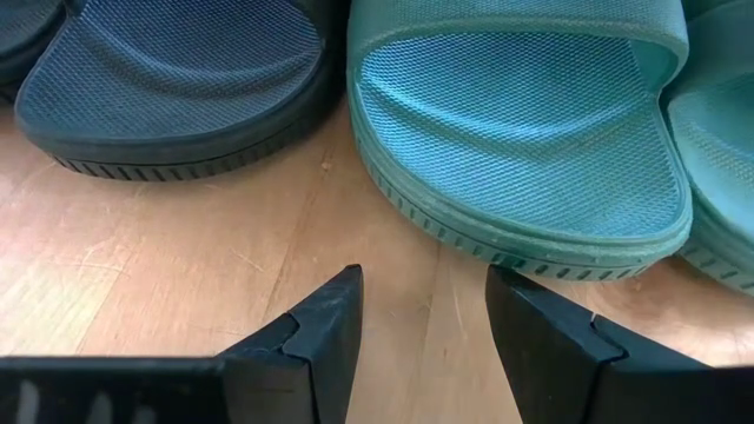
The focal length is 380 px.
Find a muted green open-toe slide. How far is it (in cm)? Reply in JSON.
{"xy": [518, 130], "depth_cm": 10.8}
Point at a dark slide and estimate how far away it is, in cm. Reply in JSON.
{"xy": [166, 77], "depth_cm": 12.1}
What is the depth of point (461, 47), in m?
0.119
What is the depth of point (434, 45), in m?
0.119
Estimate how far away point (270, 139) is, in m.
0.124
